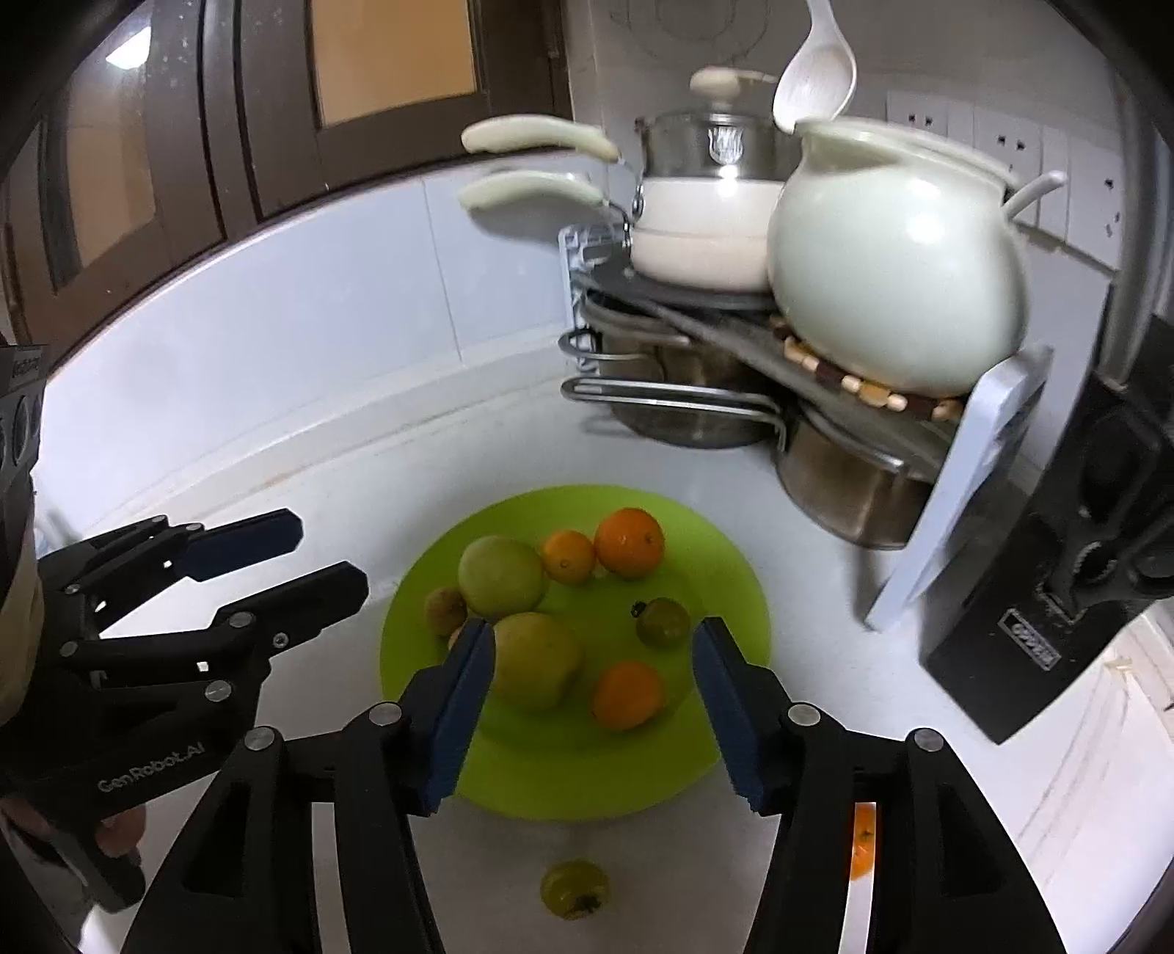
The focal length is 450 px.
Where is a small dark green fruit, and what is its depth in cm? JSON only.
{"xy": [662, 621], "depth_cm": 22.8}
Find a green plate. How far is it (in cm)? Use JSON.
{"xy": [558, 793], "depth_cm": 17.5}
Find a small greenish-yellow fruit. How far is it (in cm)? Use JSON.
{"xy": [574, 889], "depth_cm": 13.4}
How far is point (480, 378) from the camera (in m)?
0.456
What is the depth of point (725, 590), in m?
0.252
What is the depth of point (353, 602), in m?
0.130
